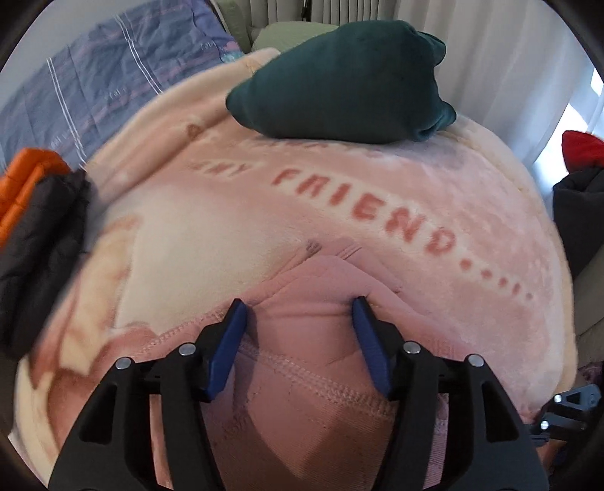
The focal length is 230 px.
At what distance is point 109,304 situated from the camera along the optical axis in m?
0.137

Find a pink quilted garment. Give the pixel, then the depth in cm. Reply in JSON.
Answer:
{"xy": [309, 381], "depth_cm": 9.1}

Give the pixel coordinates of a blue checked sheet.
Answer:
[113, 68]

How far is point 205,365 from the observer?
69 mm

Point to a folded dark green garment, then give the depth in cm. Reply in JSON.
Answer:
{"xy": [343, 71], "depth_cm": 17.2}

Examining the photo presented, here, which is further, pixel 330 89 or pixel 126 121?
pixel 126 121

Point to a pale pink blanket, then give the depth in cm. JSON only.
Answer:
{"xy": [378, 212], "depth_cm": 16.1}

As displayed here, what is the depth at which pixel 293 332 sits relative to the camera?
0.107 metres

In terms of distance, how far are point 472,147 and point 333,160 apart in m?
0.200

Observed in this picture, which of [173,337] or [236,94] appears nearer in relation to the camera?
[173,337]

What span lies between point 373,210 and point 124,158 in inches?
15.99

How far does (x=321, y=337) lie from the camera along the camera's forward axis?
0.104 m

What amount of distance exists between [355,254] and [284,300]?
0.049 m

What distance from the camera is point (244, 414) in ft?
0.273

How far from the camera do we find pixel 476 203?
0.526 ft

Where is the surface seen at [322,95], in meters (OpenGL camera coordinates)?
(0.023, 0.150, -0.199)

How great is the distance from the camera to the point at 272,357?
10.1 cm

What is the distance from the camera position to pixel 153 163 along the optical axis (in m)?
0.306

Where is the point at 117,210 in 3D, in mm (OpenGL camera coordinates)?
(-239, 45, -235)

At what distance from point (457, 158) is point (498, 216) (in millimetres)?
83

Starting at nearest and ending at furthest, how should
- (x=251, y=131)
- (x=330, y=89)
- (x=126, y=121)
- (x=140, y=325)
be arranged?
(x=140, y=325), (x=330, y=89), (x=251, y=131), (x=126, y=121)
